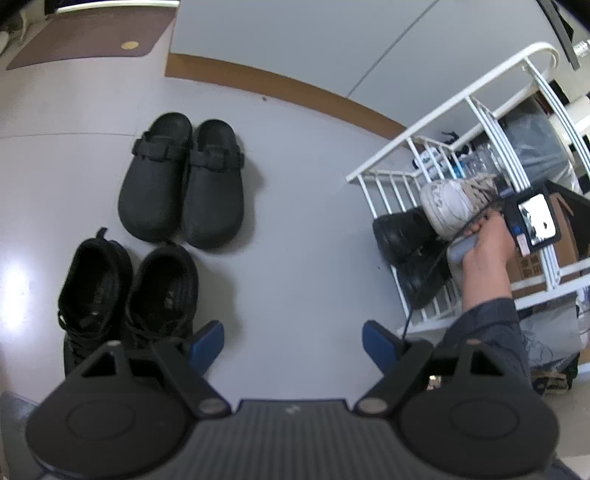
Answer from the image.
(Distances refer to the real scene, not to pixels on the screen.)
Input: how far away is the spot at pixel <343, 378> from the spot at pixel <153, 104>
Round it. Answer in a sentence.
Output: The actual distance between the spot at pixel <153, 104> and the spot at pixel <343, 378> is close to 77 cm.
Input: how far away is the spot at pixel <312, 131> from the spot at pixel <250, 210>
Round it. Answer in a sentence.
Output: The actual distance between the spot at pixel <250, 210> and the spot at pixel <312, 131> is close to 33 cm.
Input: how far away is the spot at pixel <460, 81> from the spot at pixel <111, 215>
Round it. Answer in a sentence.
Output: The actual distance between the spot at pixel <111, 215> and the spot at pixel <460, 81> is close to 93 cm.
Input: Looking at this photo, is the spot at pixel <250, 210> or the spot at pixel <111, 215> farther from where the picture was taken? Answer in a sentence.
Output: Between the spot at pixel <250, 210> and the spot at pixel <111, 215>, the greater distance from the camera belongs to the spot at pixel <250, 210>.
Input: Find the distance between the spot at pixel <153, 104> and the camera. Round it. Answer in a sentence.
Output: The camera is separated from the spot at pixel <153, 104> by 52 cm.
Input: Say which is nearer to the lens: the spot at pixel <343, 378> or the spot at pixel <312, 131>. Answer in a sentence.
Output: Looking at the spot at pixel <343, 378> and the spot at pixel <312, 131>, what sits nearer the lens is the spot at pixel <343, 378>.
